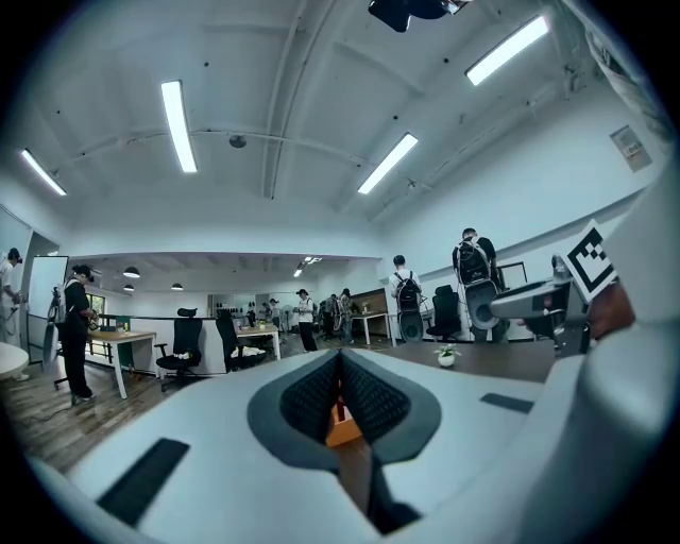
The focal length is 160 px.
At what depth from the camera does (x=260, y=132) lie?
1776mm

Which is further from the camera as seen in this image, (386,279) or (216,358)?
(386,279)

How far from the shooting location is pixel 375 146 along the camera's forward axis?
2.194 m

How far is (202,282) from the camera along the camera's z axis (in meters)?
3.992

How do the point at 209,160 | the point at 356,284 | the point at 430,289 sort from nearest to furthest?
the point at 209,160 < the point at 430,289 < the point at 356,284

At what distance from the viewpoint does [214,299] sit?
413.8 centimetres

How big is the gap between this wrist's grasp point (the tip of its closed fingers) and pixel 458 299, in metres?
3.177

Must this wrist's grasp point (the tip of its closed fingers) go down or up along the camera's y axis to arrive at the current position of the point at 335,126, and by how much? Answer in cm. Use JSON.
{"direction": "up", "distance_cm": 214.4}

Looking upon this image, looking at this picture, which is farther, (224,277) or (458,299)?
(224,277)

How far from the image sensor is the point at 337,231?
358.4cm

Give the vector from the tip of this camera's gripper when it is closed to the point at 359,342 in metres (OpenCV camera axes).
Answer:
(0.547, 1.955, 4.152)

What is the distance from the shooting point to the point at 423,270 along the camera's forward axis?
10.244 ft

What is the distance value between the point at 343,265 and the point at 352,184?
3.211 metres

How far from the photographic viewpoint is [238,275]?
4495 mm

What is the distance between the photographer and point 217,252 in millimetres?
2417

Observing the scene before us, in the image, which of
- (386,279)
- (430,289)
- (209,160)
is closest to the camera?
(209,160)

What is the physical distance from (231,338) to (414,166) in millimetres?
4247

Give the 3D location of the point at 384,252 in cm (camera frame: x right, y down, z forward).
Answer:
(114.3, -48.8, 404.8)

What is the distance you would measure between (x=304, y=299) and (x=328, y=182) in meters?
2.916

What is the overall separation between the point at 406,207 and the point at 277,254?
299.9 cm

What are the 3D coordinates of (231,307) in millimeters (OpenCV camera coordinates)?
(-3324, 1117, 4309)

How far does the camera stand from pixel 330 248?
3411 mm

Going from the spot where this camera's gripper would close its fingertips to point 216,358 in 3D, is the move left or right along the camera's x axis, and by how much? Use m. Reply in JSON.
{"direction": "left", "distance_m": 1.952}

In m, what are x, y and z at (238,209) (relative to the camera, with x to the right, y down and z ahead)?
(-1.972, -1.198, 2.718)

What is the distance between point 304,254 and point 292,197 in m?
1.351

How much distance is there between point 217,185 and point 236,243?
138.7 centimetres

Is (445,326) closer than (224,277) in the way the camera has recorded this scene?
Yes
